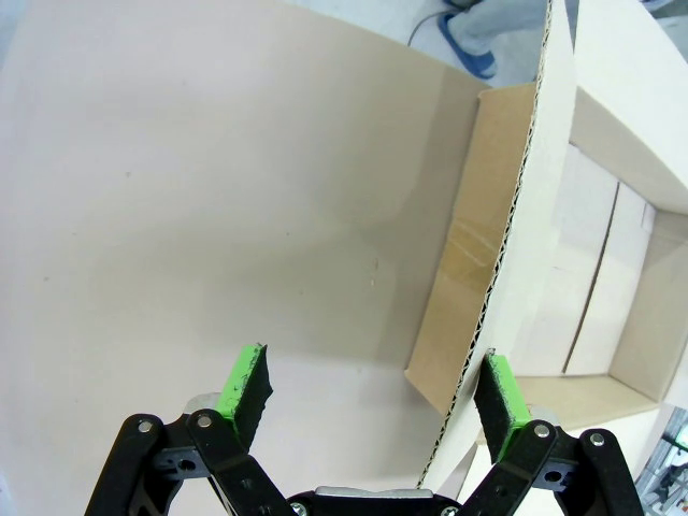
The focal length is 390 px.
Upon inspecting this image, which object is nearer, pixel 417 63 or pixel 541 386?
pixel 417 63

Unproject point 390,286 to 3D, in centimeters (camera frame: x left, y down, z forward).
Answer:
(-3.7, 1.8, 30.9)

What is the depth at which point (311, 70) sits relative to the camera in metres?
0.252

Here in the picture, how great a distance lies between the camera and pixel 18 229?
8.25 inches

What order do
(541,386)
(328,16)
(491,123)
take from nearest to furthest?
1. (328,16)
2. (491,123)
3. (541,386)

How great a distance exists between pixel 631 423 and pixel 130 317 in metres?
0.493

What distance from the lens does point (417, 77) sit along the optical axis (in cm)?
27.7

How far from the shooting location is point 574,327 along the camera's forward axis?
1.293 ft

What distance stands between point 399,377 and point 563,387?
21.0 centimetres

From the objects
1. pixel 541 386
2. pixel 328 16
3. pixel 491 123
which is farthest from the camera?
pixel 541 386

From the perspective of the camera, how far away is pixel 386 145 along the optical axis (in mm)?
282

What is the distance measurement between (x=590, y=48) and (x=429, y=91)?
0.132 metres

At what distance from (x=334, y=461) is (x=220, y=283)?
20.0 cm

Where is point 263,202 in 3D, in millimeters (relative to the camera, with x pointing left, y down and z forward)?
(56, -42, 264)

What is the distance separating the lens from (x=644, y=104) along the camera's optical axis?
23.3 cm

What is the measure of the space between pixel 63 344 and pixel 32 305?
0.038 m

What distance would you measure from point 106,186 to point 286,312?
15.9 centimetres

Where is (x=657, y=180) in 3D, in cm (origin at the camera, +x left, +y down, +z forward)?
(-32.8, -8.8, 30.8)

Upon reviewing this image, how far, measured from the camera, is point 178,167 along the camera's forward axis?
0.788ft

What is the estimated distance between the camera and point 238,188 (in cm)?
25.6

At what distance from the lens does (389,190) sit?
290 millimetres
